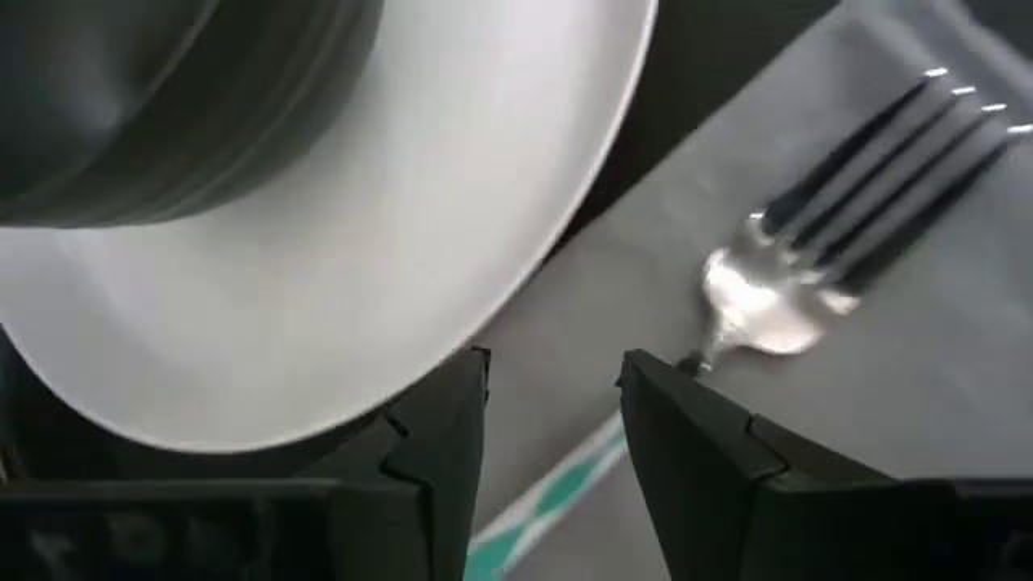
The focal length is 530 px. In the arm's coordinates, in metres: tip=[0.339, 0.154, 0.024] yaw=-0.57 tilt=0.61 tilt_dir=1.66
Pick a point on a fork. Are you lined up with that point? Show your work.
Fork: at (838, 226)
Spot straight below the gripper: (599, 372)
Error right in the picture ≈ 0.056 m
Error up in the picture ≈ 0.033 m
Picture right, in the arm's axes = (cos(yaw), sin(yaw)) = (cos(-0.57), sin(-0.57)) = (0.842, -0.540)
Picture up, in the arm's axes = (-sin(yaw), cos(yaw)) = (0.540, 0.842)
Move = error right × picture right + error up × picture up = 0.056 × (0.842, -0.540) + 0.033 × (0.540, 0.842) = (0.065, -0.002) m
Target = tip + move = (0.339, 0.154) + (0.065, -0.002) = (0.404, 0.152) m
Distance to move = √(0.065² + (-0.002)²) = 0.065 m
Lined up (within 0.02 m)? 0.065 ≥ 0.02, so no
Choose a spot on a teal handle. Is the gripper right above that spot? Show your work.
Teal handle: at (557, 475)
Spot straight below the gripper: (599, 372)
Error right in the picture ≈ -0.009 m
Error up in the picture ≈ -0.026 m
Picture right, in the arm's axes = (cos(yaw), sin(yaw)) = (cos(-0.57), sin(-0.57)) = (0.842, -0.540)
Picture up, in the arm's axes = (-sin(yaw), cos(yaw)) = (0.540, 0.842)
Move = error right × picture right + error up × picture up = -0.009 × (0.842, -0.540) + (-0.026) × (0.540, 0.842) = (-0.022, -0.017) m
Target = tip + move = (0.339, 0.154) + (-0.022, -0.017) = (0.317, 0.137) m
Distance to move = √((-0.022)² + (-0.017)²) = 0.028 m
Lined up (within 0.02 m)? 0.028 ≥ 0.02, so no
